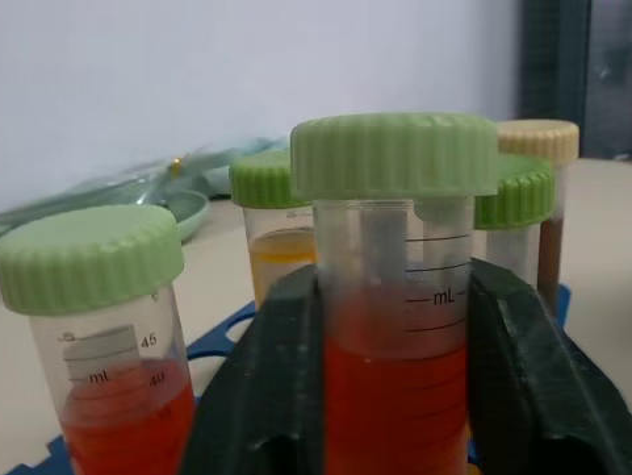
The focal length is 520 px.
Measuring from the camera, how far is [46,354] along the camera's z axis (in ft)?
0.373

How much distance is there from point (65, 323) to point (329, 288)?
0.058 metres

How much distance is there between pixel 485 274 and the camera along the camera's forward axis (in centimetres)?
8.6

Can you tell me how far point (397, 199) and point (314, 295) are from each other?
0.90 inches

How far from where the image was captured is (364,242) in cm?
8.1

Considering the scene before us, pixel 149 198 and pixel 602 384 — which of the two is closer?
pixel 602 384

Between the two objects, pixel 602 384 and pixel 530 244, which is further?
pixel 530 244

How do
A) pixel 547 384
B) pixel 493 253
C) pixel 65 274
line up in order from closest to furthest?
1. pixel 547 384
2. pixel 65 274
3. pixel 493 253

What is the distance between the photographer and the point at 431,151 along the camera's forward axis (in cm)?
7.4

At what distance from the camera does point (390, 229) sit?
0.079 m

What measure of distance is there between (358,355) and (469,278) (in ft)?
0.074

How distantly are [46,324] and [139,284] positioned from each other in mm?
20

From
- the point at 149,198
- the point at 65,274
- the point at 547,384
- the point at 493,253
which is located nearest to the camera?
the point at 547,384

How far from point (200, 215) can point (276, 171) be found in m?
0.382

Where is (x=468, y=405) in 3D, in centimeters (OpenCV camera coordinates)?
(2.5, 2.8, 8.5)

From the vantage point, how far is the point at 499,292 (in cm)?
7.9

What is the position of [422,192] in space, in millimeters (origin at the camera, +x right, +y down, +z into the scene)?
(15, -6, 74)

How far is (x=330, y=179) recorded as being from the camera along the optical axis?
7.8 centimetres

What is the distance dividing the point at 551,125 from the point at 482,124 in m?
0.126

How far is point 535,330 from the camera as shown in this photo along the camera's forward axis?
0.070m

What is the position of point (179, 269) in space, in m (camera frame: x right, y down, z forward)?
(-0.032, 0.007, 0.122)

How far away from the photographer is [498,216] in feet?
0.426

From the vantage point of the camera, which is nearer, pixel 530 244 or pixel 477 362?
pixel 477 362
